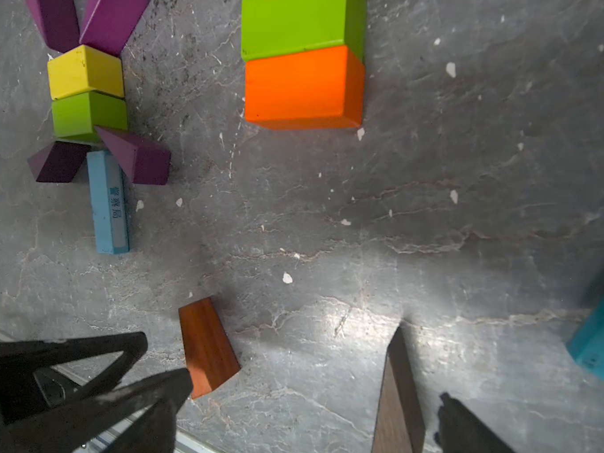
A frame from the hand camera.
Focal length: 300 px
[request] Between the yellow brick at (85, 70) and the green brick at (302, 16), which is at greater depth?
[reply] yellow brick
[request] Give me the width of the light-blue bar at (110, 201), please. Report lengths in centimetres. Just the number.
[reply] 3.1
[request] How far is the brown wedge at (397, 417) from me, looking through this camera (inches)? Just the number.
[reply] 5.8
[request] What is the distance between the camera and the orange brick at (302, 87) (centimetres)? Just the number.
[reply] 14.9
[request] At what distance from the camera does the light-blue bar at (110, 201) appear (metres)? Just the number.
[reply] 0.265
